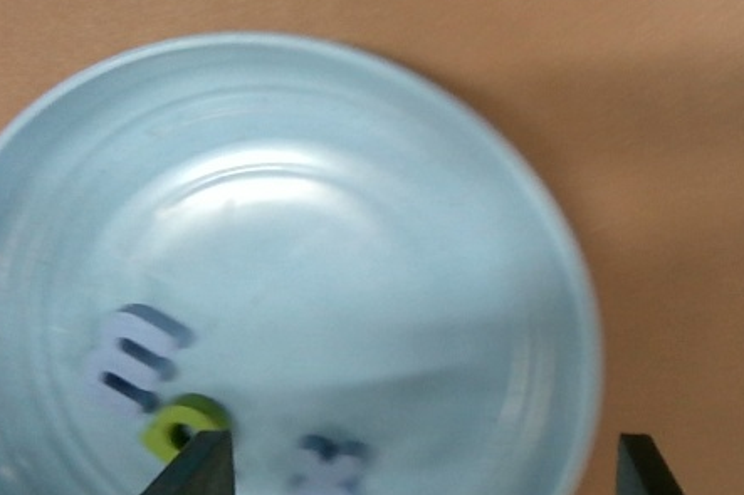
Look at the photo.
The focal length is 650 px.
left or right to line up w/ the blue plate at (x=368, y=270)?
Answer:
Left, I think.
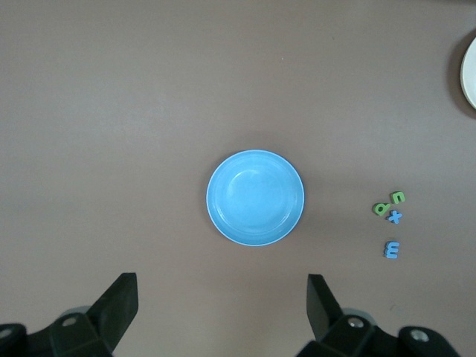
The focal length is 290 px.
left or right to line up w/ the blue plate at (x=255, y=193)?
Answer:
Right, I think.
